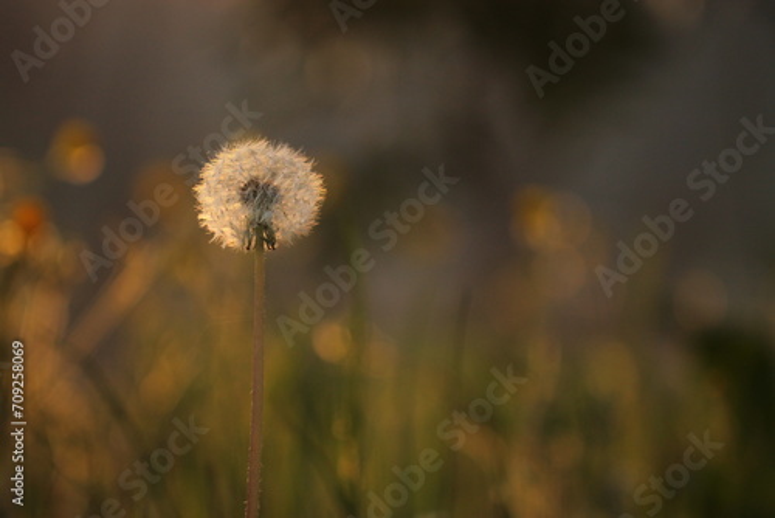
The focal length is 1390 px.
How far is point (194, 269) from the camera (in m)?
0.69
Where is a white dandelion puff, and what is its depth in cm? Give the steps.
Position in the image: (258, 196)
Opposite edges: (197, 200), (324, 189)
Size in the image = sqrt((324 - 197)**2 + (200 - 189)**2) = 127 px
Real size ~ 4.5 cm
Depth = focal length * real size / size in the image = 1390 * 4.5 / 127 = 49.3 cm
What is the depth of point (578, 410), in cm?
65.8
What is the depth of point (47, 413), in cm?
63.3
